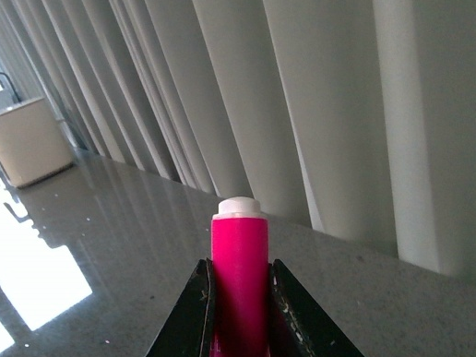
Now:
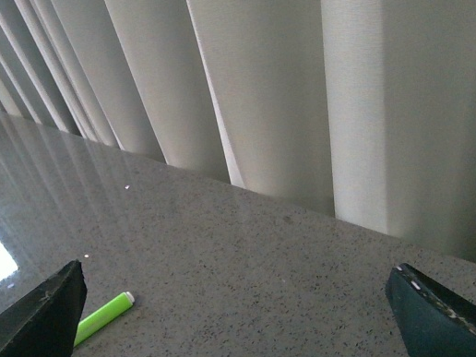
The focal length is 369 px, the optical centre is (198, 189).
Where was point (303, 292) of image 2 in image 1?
[373, 312]
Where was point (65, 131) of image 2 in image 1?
[167, 178]
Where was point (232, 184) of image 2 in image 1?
[314, 228]
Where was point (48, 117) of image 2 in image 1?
[151, 164]
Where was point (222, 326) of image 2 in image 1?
hidden
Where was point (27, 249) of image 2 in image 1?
[157, 273]
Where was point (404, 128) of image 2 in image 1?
[446, 198]
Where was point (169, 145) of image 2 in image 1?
[262, 196]
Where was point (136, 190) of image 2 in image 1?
hidden
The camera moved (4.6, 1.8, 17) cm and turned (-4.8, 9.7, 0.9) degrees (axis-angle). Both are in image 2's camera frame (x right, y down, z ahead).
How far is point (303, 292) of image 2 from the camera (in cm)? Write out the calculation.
Match in image 1: (373, 312)
Lens distortion: small
Without the rotation = (373, 312) rotated by (4.8, -9.7, -0.9) degrees = (300, 270)
Parallax in y = 270 − 292 = -22 px
Pixels from centre = 270 − 189 = 81 px
Depth = (focal length × move down − pixels from centre × move ahead) ÷ parallax = (369 × 1.8 − 81 × 17) ÷ (-22) = (664.2 − 1377) ÷ (-22) = -712.8 ÷ (-22) = 32.4 cm
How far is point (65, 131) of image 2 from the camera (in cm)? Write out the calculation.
Match in image 1: (167, 178)
Lens distortion: small
Without the rotation = (167, 178) rotated by (4.8, -9.7, -0.9) degrees = (102, 147)
Parallax in x = 102 − 65 = 37 px
Pixels from centre = 102 − 198 = -96 px
Depth = (focal length × move right − pixels from centre × move ahead) ÷ parallax = (369 × 4.6 − (-96) × 17) ÷ 37 = (1697.4 − (-1632)) ÷ 37 = 3329.4 ÷ 37 = 90.0 cm
